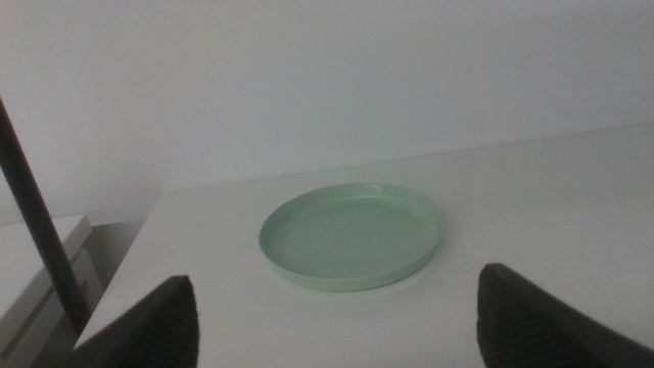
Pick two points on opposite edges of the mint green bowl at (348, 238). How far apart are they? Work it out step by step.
True span ≈ 17.7 cm
Opposite edges: (260, 237), (439, 237)
Span in the image = 439 − 260 = 179 px
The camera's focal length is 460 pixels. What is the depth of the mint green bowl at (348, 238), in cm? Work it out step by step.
Depth = focal length × true span ÷ span in the image = 460 × 17.7 ÷ 179 = 45.5 cm
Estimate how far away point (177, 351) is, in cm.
10.2
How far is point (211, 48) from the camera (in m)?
0.556
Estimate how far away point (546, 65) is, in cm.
58.7
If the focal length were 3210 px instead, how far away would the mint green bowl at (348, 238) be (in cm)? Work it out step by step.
Depth = focal length × true span ÷ span in the image = 3210 × 17.7 ÷ 179 = 317.4 cm
